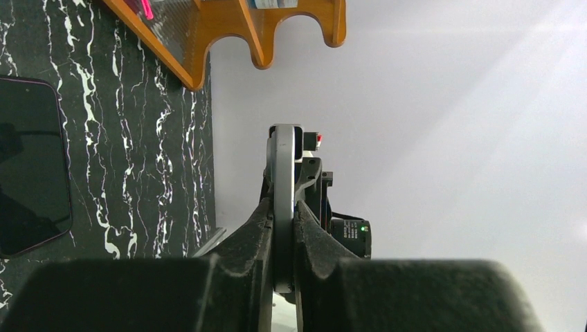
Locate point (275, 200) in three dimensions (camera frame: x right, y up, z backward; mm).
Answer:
(-5, -12, -115)

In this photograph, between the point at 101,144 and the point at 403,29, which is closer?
the point at 101,144

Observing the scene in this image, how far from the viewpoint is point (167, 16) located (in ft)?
1.634

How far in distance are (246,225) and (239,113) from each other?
2.262 feet

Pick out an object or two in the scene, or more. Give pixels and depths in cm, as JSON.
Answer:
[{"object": "rack", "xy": [259, 52], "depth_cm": 52.1}]

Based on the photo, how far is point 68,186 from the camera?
308mm

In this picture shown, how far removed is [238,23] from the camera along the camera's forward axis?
0.569 metres

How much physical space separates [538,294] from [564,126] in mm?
416

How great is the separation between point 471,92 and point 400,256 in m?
0.433

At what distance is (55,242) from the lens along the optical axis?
0.980 ft

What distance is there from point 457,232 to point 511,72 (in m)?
0.391

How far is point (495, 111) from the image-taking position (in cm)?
68.7

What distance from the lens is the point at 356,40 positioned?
2.332 ft

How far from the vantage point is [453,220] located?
73.6 cm

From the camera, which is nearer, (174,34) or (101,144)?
(101,144)

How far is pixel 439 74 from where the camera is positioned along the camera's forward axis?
69.8 cm

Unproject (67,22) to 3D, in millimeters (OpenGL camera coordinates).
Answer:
(-233, 155, -312)

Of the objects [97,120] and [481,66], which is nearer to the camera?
[97,120]
